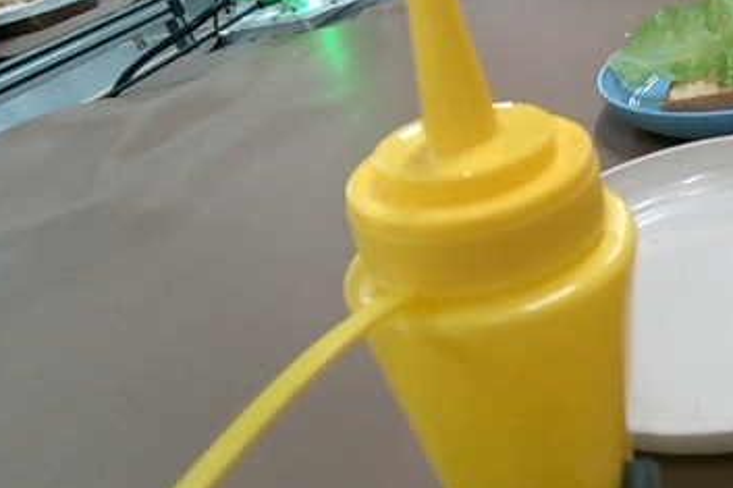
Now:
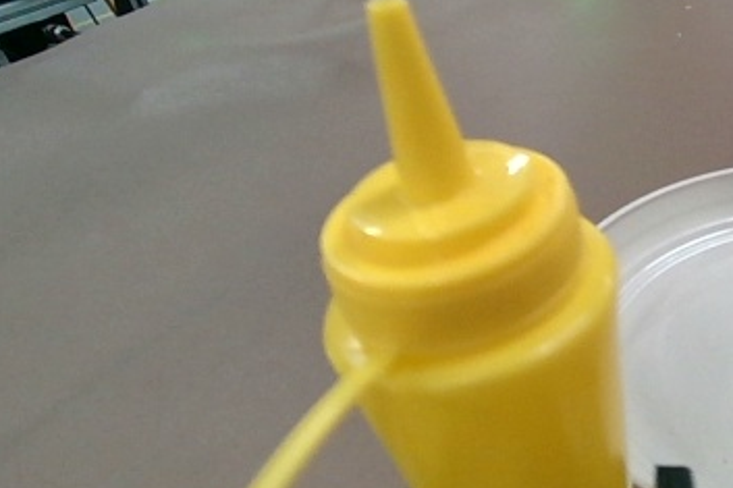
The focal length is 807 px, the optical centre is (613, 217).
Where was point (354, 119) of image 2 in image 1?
[179, 258]
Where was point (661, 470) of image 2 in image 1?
on the gripper
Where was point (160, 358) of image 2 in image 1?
out of view
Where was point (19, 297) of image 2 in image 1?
out of view
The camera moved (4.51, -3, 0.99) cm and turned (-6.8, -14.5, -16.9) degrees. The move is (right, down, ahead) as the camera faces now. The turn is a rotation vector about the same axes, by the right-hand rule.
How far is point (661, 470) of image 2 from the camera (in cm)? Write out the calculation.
Same point in image 1: it moves with the camera, so can't triangulate
Depth by eye ≈ 15.2 cm
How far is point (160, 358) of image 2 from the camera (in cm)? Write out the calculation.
Same point in image 1: out of view, so can't triangulate
Depth by eye ≈ 33.2 cm
